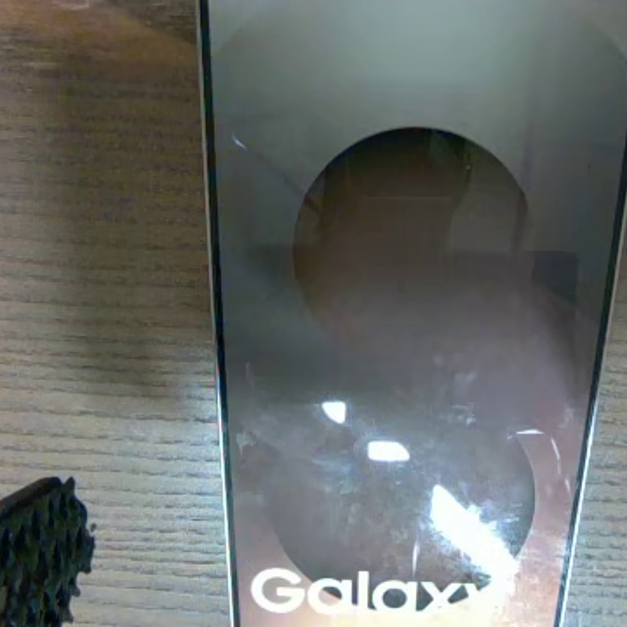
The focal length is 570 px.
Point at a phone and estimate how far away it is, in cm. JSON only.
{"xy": [424, 122], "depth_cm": 10.0}
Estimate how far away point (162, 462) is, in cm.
12.9
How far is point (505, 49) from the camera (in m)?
0.097
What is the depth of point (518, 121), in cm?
10.1
